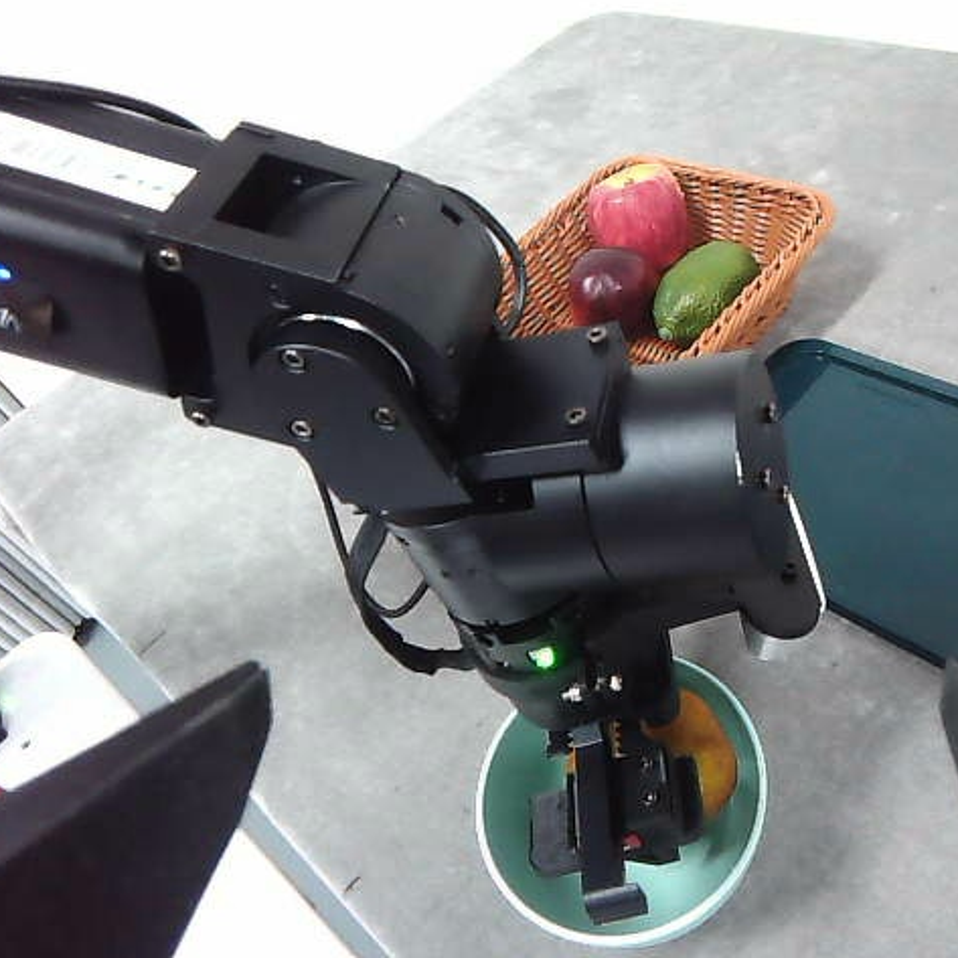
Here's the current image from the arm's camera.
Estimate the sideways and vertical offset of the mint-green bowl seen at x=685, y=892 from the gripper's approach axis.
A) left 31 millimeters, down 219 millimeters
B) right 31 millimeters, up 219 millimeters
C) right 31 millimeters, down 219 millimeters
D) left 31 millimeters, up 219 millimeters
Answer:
C)
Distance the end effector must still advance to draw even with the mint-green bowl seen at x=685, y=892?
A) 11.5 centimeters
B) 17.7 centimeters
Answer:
B)
